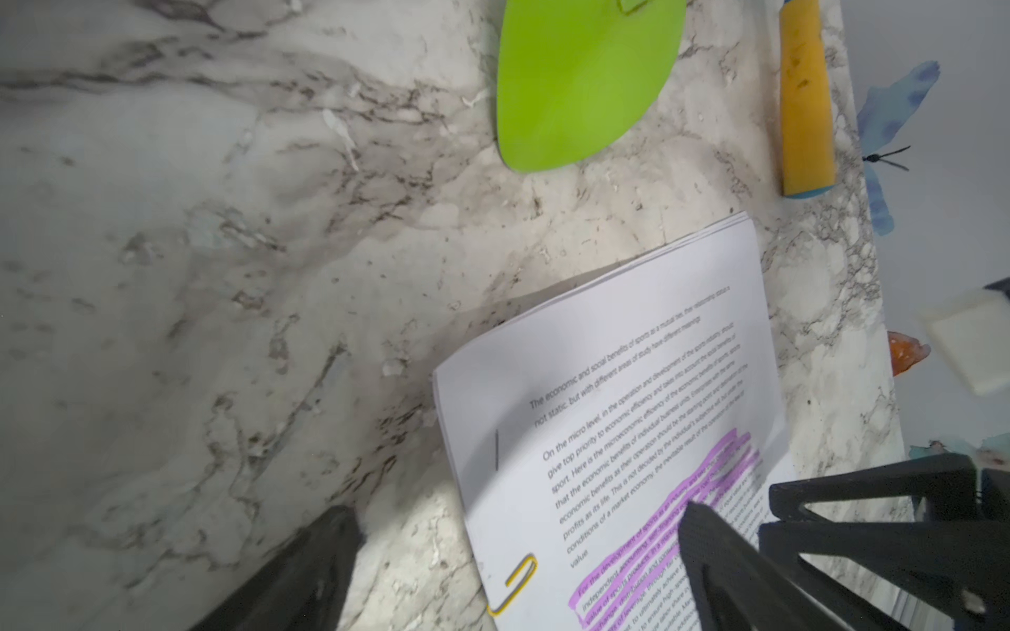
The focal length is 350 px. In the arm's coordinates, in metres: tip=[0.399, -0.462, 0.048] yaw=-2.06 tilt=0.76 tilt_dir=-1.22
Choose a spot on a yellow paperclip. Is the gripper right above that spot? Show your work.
Yellow paperclip: pixel (513, 584)
Going straight down, the gripper lands at: (469, 490)
Error right in the image: about 0.018 m
Error up in the image: about -0.034 m
Image right, in the arm's axes = (cos(yaw), sin(yaw)) = (cos(-2.06), sin(-2.06)) = (-0.470, -0.883)
Image up, in the arm's axes = (-sin(yaw), cos(yaw)) = (0.883, -0.470)
Move = error right * image right + error up * image up = 0.018 * (-0.470, -0.883) + (-0.034) * (0.883, -0.470) = (-0.038, 0.000) m
Goal = tip + move = (0.399, -0.462) + (-0.038, 0.000) = (0.361, -0.462) m
Distance to move = sqrt((-0.038)^2 + 0.000^2) = 0.038 m
Lined up (within 0.02 m)? 0.038 >= 0.02, so no
